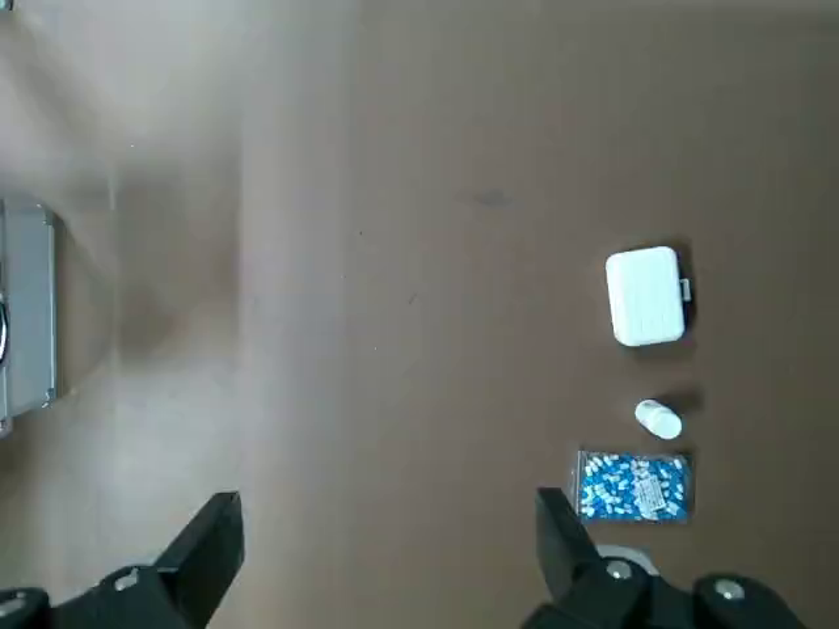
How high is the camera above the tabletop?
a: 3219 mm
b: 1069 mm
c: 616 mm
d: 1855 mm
c

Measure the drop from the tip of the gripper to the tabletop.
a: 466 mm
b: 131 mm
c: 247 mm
a

